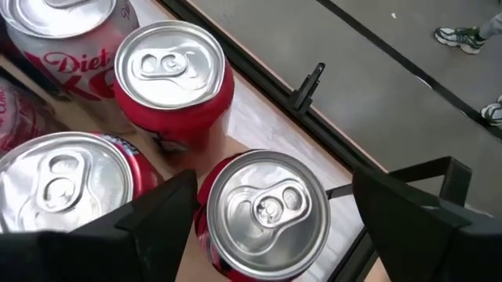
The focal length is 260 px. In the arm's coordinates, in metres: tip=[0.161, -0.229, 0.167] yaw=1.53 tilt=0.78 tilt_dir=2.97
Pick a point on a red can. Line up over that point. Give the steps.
Red can: pixel (263, 205)
Where the gripper would land: (271, 185)
Gap right in the picture ≈ -0.004 m
Gap up in the picture ≈ -0.009 m
Picture right, in the arm's axes = (cos(yaw), sin(yaw)) = (cos(1.53), sin(1.53)) = (0.041, 0.999)
Picture up, in the arm's axes = (-sin(yaw), cos(yaw)) = (-0.999, 0.041)
Move = gap right · picture right + gap up · picture up = -0.004 · (0.041, 0.999) + (-0.009) · (-0.999, 0.041) = (0.009, -0.004) m
Goal = tip + move = (0.161, -0.229) + (0.009, -0.004) = (0.170, -0.233) m
Distance to move = √(0.009² + (-0.004)²) = 0.010 m
Lined up to begin with (within 0.02 m)? 0.010 < 0.02, so yes
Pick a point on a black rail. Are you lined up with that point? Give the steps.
Black rail: pixel (314, 78)
Where the gripper would land: (271, 185)
Gap right in the picture ≈ 0.088 m
Gap up in the picture ≈ 0.166 m
Picture right, in the arm's axes = (cos(yaw), sin(yaw)) = (cos(1.53), sin(1.53)) = (0.041, 0.999)
Picture up, in the arm's axes = (-sin(yaw), cos(yaw)) = (-0.999, 0.041)
Move = gap right · picture right + gap up · picture up = 0.088 · (0.041, 0.999) + 0.166 · (-0.999, 0.041) = (-0.162, 0.095) m
Goal = tip + move = (0.161, -0.229) + (-0.162, 0.095) = (-0.001, -0.134) m
Distance to move = √((-0.162)² + 0.095²) = 0.188 m
Lined up (within 0.02 m)? 0.188 ≥ 0.02, so no
